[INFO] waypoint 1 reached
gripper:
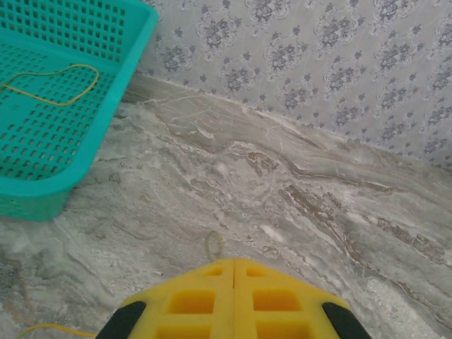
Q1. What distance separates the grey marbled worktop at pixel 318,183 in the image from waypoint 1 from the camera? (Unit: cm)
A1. 43.8 centimeters.

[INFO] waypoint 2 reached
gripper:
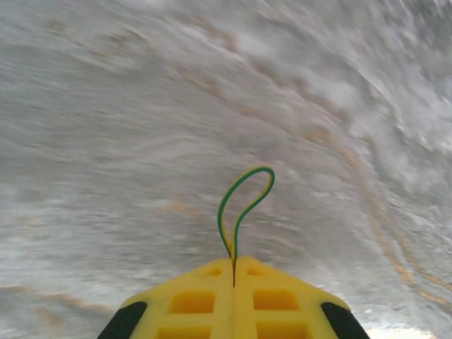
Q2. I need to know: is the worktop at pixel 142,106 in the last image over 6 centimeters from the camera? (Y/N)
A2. Y.

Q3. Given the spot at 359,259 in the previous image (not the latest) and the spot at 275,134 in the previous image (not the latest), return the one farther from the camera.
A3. The spot at 275,134 in the previous image (not the latest).

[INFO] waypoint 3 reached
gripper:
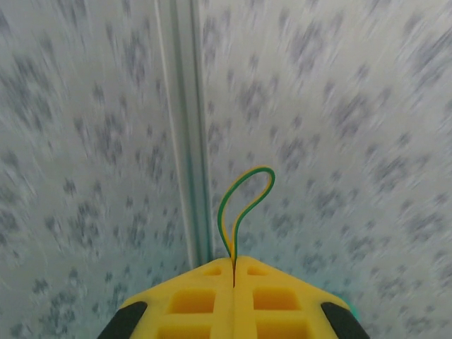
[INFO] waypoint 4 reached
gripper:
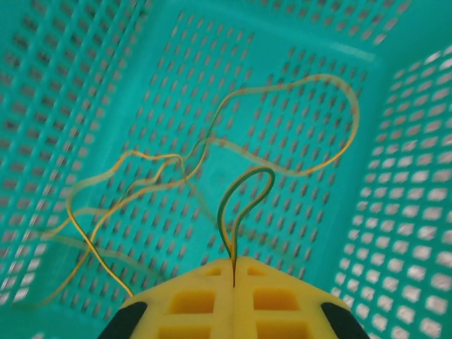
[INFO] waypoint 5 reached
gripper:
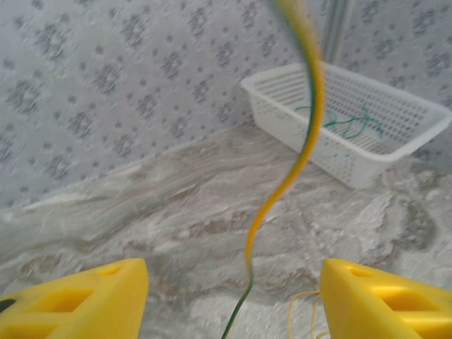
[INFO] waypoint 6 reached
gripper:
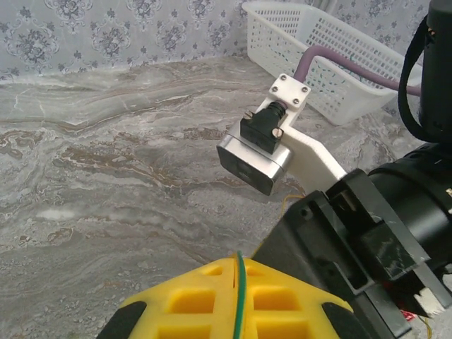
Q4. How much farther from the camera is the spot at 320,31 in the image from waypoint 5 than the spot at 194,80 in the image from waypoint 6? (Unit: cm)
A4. 16.1 centimeters.

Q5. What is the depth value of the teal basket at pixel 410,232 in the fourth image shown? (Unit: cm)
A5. 15.0 centimeters.

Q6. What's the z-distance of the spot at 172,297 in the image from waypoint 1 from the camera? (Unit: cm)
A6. 6.8 centimeters.

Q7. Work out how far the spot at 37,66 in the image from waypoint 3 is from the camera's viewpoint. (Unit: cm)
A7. 19.2 centimeters.

